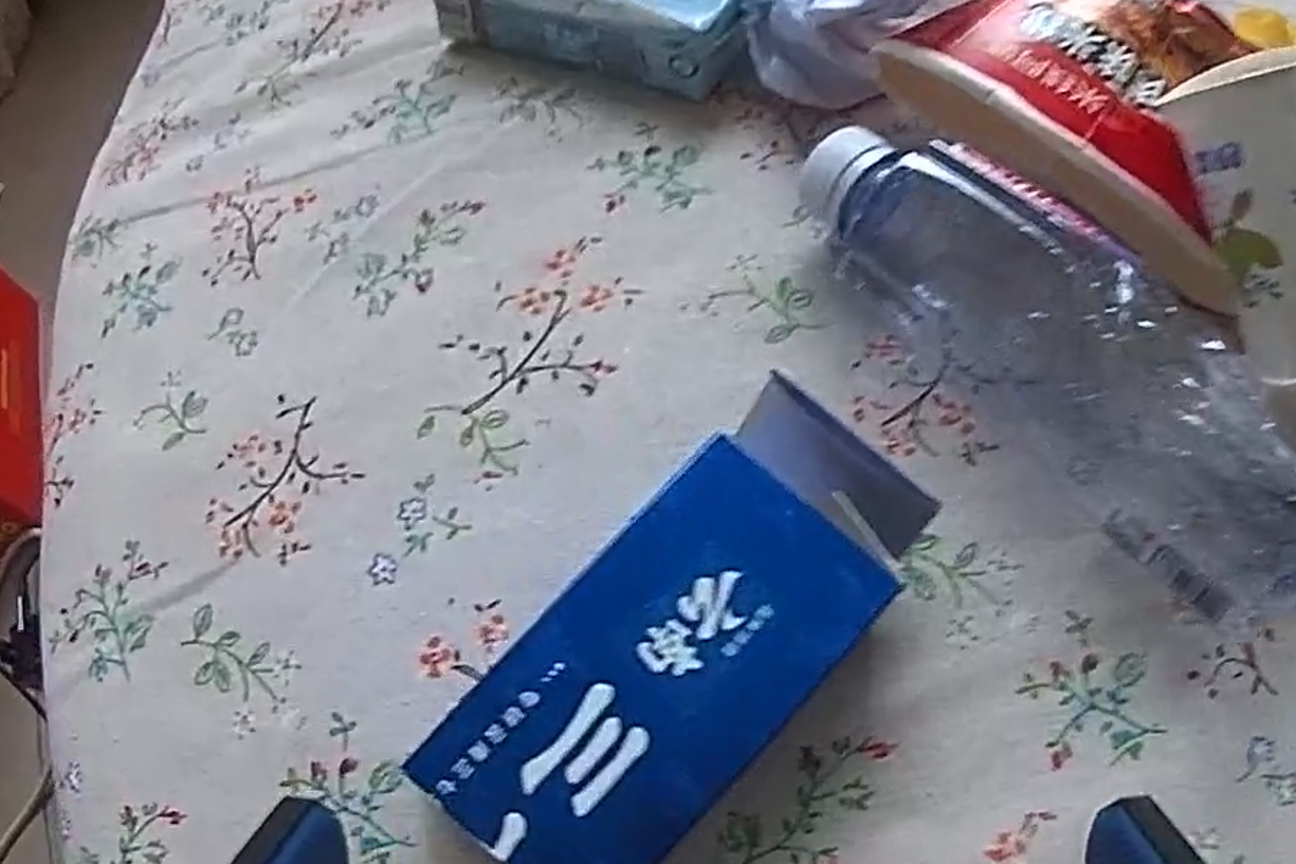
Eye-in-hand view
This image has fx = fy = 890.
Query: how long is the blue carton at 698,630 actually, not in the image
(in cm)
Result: 12.3 cm
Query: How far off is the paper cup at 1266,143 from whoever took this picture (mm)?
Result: 168 mm
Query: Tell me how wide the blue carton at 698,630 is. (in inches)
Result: 2.1 in
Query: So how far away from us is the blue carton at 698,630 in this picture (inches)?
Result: 7.4 in
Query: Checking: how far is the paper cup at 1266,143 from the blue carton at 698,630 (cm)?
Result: 18.2 cm
